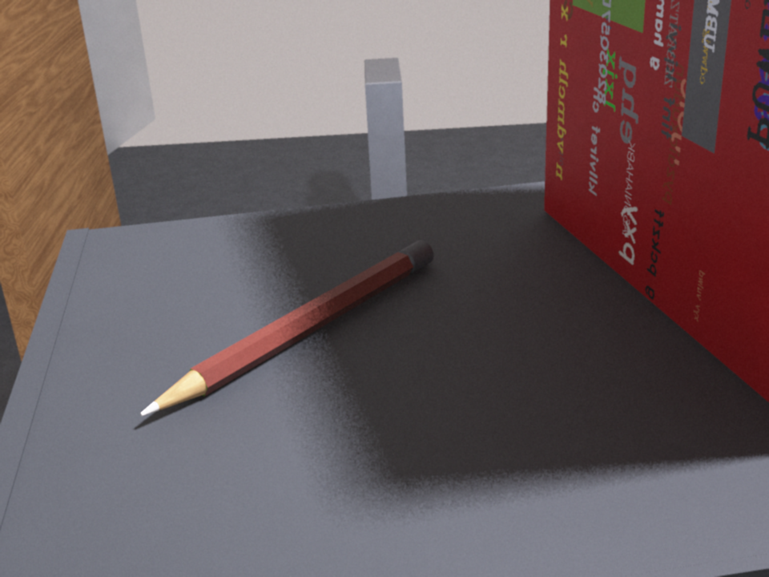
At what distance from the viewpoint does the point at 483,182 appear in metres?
4.277

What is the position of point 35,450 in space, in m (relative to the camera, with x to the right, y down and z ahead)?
(-0.090, 0.042, 0.251)

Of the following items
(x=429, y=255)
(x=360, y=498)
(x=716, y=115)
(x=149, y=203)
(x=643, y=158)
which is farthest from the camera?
(x=149, y=203)

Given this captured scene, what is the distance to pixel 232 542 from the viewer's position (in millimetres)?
217

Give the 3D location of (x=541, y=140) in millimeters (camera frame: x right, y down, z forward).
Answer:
(766, -720, 4726)

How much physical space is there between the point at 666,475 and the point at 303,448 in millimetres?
89

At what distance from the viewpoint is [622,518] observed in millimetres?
217

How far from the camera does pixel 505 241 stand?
13.78 inches

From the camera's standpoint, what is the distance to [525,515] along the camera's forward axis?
0.721 ft

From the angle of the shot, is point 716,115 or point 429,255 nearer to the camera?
point 716,115

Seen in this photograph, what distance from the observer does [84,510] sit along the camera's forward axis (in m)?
0.229

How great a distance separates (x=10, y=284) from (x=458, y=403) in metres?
2.054

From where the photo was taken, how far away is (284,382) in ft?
0.900

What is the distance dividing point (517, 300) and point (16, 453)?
0.508 ft

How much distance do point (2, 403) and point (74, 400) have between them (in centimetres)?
283.7

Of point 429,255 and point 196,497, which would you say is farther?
point 429,255

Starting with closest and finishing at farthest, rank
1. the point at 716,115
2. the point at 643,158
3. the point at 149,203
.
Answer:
1. the point at 716,115
2. the point at 643,158
3. the point at 149,203

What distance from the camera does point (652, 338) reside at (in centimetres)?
28.5

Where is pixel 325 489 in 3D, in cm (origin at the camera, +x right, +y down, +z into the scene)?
(-1.4, 4.8, 23.2)

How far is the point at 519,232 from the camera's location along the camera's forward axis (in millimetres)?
356

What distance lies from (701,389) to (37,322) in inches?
8.04

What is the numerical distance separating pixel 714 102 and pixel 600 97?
0.063 meters

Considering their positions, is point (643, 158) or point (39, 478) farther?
point (643, 158)
